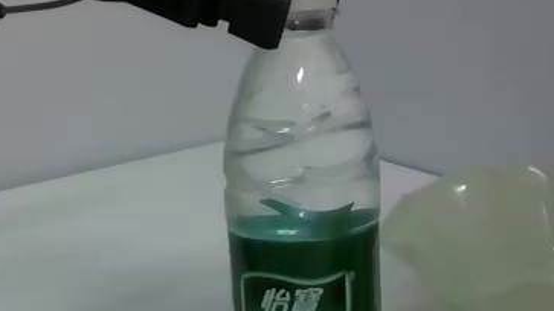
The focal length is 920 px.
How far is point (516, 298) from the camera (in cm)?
39.4
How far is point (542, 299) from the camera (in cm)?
38.7
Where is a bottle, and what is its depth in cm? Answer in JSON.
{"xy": [302, 160], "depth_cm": 34.1}
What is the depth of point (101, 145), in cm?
89.5
